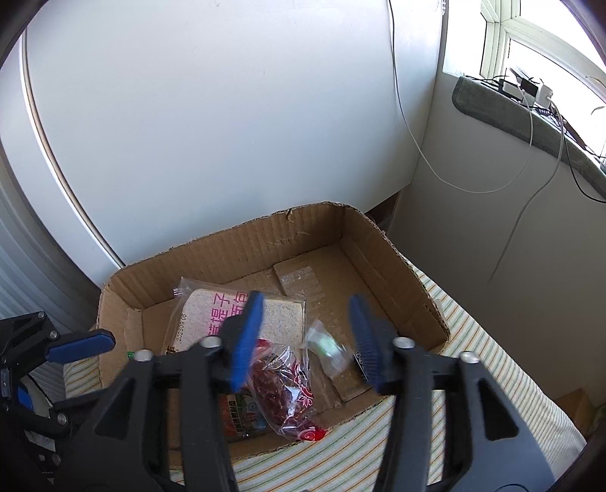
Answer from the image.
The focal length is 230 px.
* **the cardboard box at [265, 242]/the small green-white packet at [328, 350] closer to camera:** the small green-white packet
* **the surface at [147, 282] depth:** 18.8 centimeters
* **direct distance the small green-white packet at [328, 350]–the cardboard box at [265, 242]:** 11.6 centimeters
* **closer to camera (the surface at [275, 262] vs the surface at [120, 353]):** the surface at [120, 353]
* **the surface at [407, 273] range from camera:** 17.0 centimeters
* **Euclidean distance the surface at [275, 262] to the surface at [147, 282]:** 13.6 centimeters
